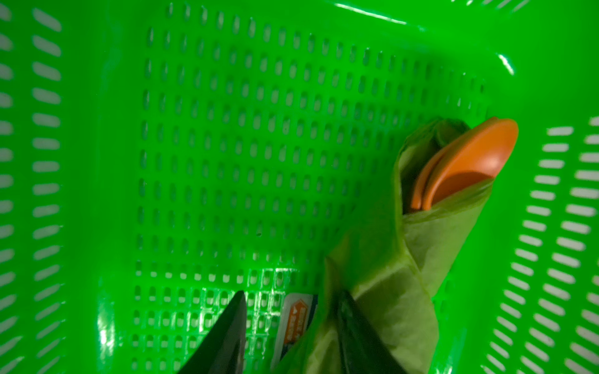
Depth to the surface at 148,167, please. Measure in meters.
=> Somewhere near 0.089 metres.
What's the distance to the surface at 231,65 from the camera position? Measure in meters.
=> The depth is 0.089 metres.
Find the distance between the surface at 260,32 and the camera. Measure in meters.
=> About 0.089 metres.
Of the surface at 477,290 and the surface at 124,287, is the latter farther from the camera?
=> No.
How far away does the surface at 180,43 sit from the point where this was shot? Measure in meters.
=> The surface at 180,43 sits about 0.084 metres away.
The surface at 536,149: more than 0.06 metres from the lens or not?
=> Yes.
